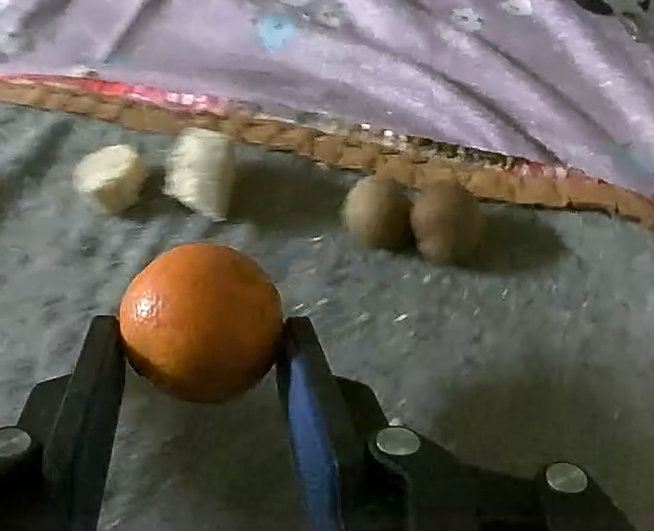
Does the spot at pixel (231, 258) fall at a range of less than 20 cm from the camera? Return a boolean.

true

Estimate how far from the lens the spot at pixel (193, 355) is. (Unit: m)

0.104 m

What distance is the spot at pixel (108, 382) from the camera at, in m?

0.098 m

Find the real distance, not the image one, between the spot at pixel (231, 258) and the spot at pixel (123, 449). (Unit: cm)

7.6 cm

